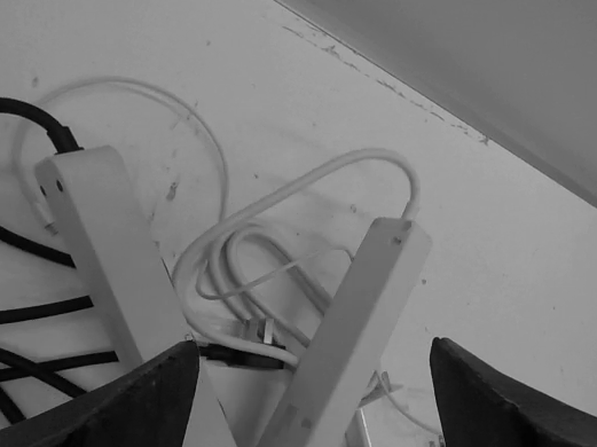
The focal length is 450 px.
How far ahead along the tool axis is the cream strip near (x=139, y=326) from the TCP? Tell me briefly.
Around 4.6 centimeters to go.

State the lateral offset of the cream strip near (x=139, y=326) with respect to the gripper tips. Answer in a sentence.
I'd say 9.0 centimeters left.

